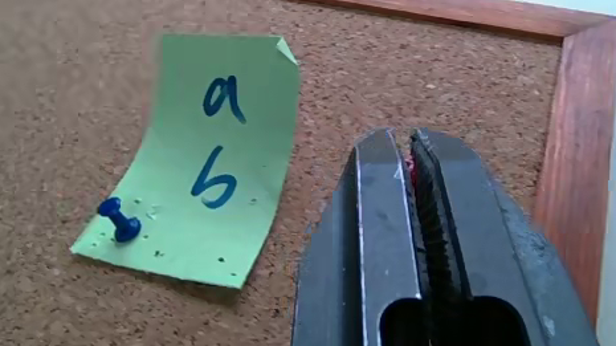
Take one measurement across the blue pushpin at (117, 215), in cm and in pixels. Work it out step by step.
Real size ≈ 1.3 cm
Endpoints: (107, 199), (132, 239)
Size in the image = sqrt((132 - 107)^2 + (239 - 199)^2) = 47 px
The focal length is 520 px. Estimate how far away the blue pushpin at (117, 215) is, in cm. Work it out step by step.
Distance from the camera = focal length * real size / size in the image = 520 * 1.3 / 47 = 14.4 cm
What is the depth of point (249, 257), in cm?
13.4
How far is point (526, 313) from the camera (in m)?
0.059
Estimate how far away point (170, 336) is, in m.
0.122
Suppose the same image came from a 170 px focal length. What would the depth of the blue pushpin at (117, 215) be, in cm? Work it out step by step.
Distance from the camera = focal length * real size / size in the image = 170 * 1.3 / 47 = 4.7 cm
